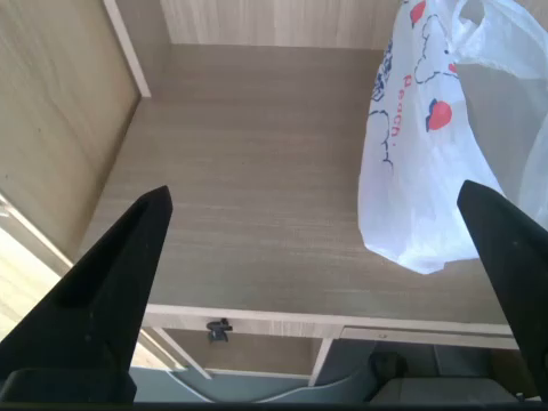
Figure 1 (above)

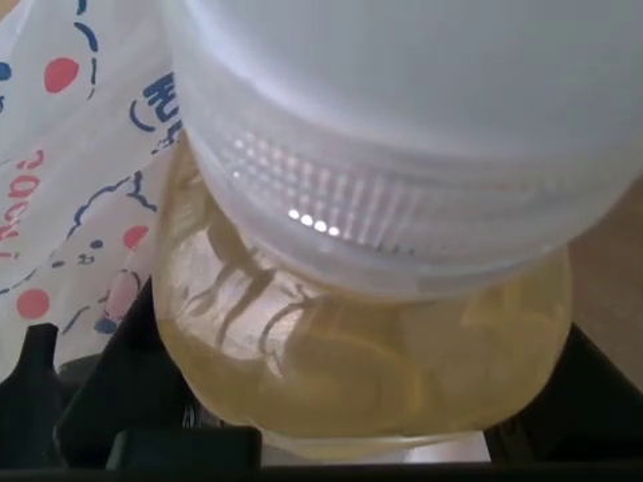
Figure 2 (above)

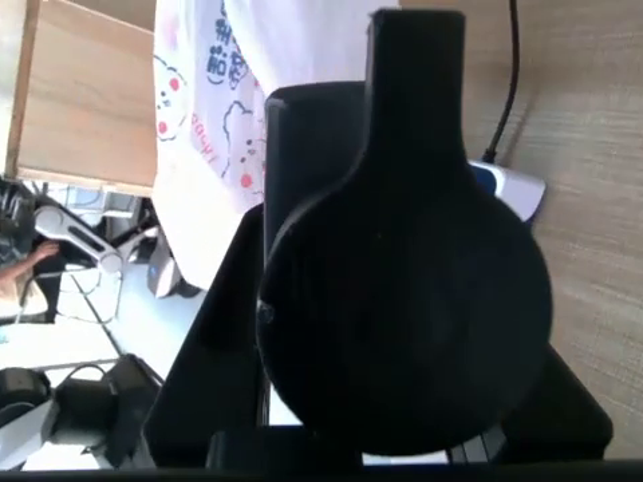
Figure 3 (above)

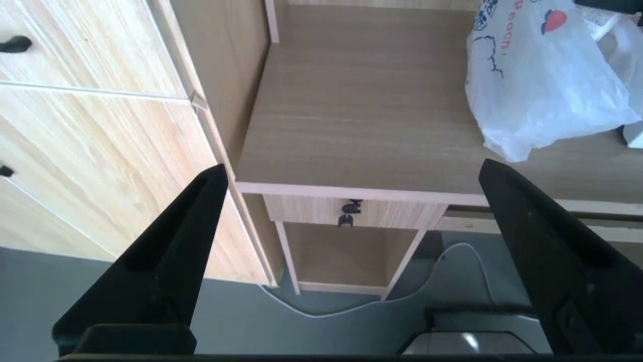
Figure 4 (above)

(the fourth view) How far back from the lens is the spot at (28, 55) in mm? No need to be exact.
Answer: 372 mm
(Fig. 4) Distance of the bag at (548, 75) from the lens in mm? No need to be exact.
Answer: 375 mm
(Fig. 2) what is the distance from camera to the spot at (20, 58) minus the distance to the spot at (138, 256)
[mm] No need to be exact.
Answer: -103 mm
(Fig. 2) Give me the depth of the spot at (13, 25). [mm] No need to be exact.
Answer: 124 mm
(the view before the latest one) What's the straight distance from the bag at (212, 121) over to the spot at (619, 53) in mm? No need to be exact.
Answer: 353 mm
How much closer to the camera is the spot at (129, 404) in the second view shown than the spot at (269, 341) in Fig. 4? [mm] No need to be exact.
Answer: 937 mm
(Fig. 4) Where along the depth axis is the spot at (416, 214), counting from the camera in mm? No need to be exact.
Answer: 538 mm
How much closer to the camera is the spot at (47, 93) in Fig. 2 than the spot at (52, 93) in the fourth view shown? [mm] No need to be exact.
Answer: 282 mm
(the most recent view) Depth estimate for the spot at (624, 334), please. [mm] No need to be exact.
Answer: 70 mm
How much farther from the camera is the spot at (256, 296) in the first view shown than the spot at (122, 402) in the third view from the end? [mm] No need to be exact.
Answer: 335 mm
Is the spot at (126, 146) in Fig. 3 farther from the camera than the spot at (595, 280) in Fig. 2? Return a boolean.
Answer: true
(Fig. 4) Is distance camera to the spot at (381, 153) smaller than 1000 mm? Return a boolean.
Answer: true
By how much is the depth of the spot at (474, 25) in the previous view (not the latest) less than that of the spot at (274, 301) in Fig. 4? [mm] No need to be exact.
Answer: 684 mm
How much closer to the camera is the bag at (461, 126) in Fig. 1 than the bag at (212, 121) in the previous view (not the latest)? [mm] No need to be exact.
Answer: 145 mm
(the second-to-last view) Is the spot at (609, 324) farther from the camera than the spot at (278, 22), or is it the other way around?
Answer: the spot at (278, 22)
